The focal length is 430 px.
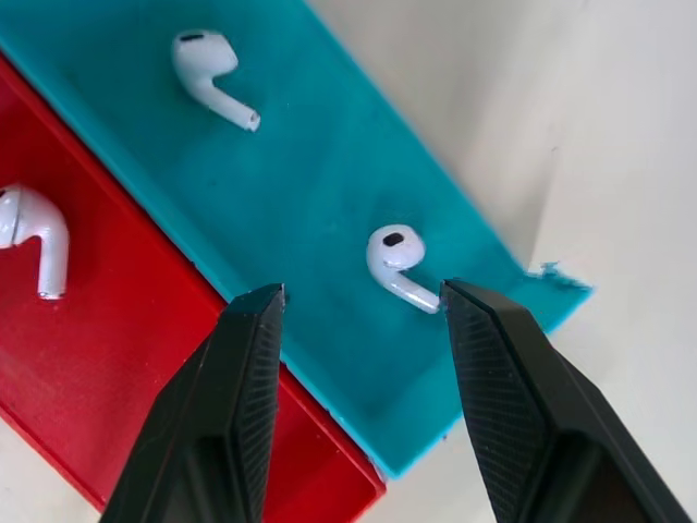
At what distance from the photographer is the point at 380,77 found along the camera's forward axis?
16.8 cm

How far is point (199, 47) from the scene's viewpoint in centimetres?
13.2

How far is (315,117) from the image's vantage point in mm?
160

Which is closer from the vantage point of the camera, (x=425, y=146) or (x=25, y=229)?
(x=25, y=229)

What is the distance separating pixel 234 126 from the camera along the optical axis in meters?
0.153

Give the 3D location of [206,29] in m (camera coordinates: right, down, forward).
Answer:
(-0.046, -0.078, 0.147)

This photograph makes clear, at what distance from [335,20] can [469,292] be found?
12.6 centimetres

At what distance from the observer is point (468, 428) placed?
0.088 meters

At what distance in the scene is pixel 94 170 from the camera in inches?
4.90

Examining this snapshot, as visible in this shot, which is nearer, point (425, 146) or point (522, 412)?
point (522, 412)

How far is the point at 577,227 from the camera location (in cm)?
18.1

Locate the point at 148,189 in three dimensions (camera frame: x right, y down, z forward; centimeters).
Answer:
(-5.8, -2.1, 13.1)

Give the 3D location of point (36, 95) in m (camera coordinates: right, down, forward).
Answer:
(-0.083, -0.045, 0.117)

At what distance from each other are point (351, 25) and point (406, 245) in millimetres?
87

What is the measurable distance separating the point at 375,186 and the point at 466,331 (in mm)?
88

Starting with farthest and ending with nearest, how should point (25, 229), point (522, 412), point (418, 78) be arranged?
1. point (418, 78)
2. point (25, 229)
3. point (522, 412)

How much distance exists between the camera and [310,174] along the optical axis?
161mm

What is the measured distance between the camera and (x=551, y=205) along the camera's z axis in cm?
18.0

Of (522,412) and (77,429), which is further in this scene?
(77,429)

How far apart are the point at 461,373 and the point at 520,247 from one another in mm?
99

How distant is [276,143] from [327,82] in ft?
0.098

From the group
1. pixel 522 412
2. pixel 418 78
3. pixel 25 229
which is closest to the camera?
pixel 522 412

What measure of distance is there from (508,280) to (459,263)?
0.071 feet
